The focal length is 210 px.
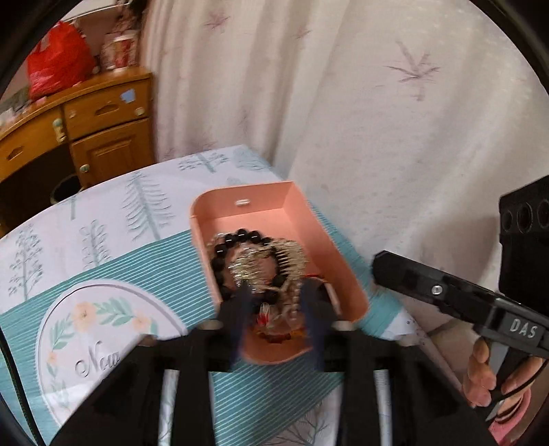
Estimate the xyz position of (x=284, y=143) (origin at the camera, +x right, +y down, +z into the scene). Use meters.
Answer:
(0.021, -0.168, 0.374)

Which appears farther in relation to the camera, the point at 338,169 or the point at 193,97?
the point at 193,97

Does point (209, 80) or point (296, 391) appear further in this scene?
point (209, 80)

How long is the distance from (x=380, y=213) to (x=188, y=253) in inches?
8.99

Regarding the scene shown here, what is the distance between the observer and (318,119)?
240 mm

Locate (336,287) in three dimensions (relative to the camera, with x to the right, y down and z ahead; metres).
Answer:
(0.066, 0.057, 0.209)

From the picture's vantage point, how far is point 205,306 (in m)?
0.181

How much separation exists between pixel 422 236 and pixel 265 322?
20.3cm

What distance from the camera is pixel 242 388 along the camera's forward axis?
0.143 m

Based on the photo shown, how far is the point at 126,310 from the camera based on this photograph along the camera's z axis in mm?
153

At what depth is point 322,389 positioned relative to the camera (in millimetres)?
155

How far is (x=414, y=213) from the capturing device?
0.205 metres

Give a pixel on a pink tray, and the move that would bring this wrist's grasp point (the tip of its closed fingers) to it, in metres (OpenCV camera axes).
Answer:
[323, 237], offset (0.054, -0.030, 0.094)

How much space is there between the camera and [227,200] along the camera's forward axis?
23.0 centimetres

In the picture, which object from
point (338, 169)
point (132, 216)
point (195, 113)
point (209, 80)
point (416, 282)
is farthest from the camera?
point (195, 113)

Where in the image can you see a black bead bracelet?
(220, 256)

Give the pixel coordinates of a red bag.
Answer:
(58, 58)

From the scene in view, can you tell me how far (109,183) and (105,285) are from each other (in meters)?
0.163

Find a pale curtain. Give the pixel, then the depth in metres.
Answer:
(377, 103), 0.170 metres

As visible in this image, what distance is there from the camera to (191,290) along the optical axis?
0.615 feet

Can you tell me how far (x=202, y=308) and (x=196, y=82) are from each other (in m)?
0.469
